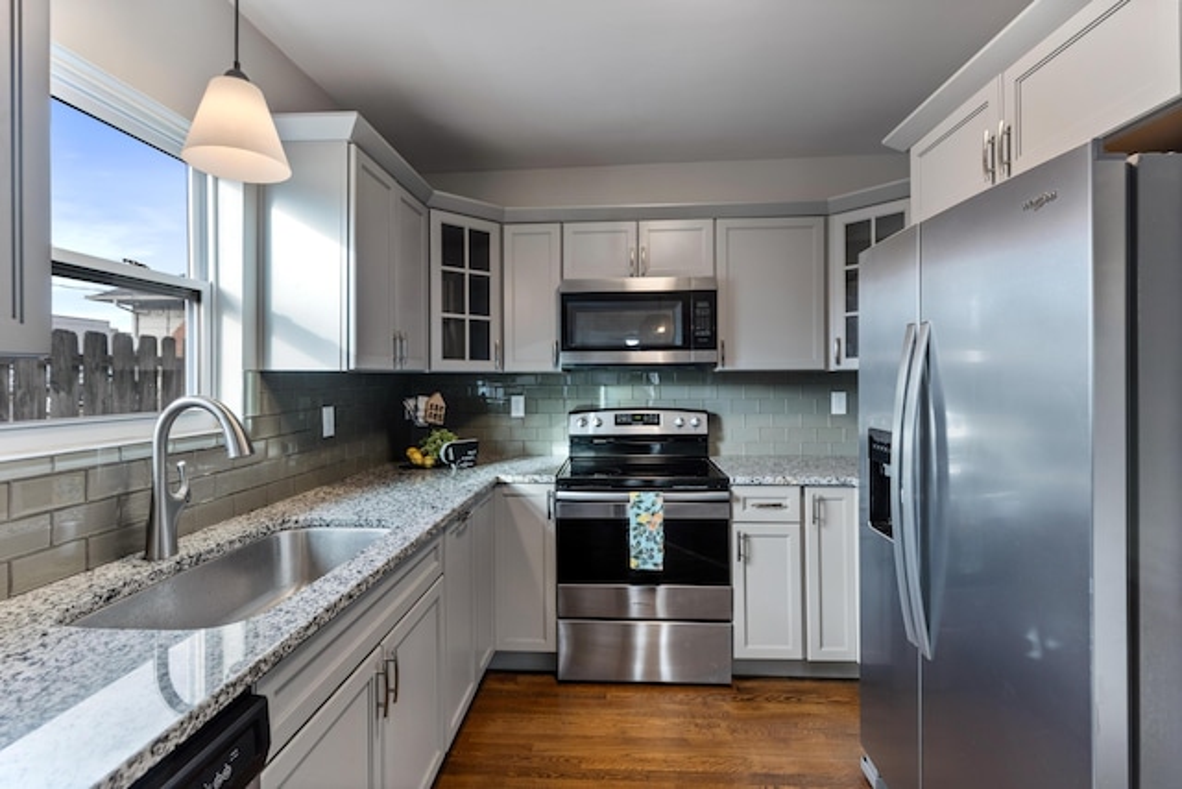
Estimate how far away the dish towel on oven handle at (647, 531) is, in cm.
230.9
